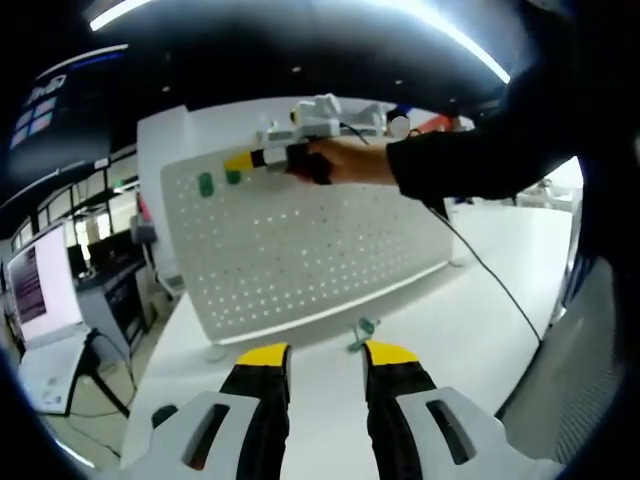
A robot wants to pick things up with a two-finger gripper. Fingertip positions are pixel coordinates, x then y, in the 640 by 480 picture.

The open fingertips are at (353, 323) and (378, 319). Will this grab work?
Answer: No

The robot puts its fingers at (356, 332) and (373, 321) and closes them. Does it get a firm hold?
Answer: Yes

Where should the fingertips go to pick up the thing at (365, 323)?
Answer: [[354, 330], [380, 325]]

